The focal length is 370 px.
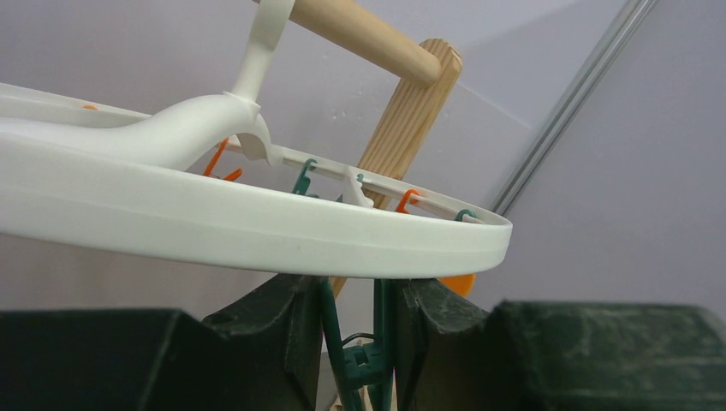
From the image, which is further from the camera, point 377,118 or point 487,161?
point 487,161

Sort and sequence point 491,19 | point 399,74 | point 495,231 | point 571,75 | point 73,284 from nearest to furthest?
point 495,231 → point 399,74 → point 73,284 → point 491,19 → point 571,75

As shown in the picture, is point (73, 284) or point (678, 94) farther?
point (678, 94)

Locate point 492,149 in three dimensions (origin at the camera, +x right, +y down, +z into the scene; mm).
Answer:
(248, -111, 703)

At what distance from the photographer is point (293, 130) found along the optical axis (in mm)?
499

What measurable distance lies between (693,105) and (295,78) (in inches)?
24.35

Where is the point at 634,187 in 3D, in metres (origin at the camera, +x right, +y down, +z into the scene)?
(0.464, -0.034, 0.623)

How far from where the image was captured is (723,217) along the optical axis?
53.4cm

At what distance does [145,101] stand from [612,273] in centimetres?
74.5

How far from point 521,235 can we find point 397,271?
0.748 meters

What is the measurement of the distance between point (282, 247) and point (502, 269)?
78.4 cm

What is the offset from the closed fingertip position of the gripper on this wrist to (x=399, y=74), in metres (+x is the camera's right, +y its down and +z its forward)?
(0.032, -0.125, 0.148)

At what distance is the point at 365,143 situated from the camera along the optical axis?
558 mm

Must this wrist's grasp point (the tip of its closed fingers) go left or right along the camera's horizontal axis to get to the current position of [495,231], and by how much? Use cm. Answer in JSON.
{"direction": "right", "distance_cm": 4.4}

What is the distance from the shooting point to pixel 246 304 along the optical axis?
0.086 metres

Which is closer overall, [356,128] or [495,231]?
[495,231]

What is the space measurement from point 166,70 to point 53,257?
0.874ft

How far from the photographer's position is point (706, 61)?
574 millimetres

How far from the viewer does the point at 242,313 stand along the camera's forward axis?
0.257 ft

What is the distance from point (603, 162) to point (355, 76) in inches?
19.17

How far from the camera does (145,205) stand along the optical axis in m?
0.071

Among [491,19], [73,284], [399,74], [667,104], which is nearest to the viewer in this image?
[399,74]

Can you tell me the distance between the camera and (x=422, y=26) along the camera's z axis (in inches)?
20.07

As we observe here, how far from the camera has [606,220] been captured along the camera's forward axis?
0.651 metres

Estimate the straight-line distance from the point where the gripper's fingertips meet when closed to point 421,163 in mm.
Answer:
507

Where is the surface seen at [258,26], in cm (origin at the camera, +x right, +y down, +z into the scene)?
(-5.6, -9.7, 19.7)

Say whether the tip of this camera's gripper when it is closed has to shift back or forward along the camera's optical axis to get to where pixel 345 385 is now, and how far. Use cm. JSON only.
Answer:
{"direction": "back", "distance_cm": 3.0}
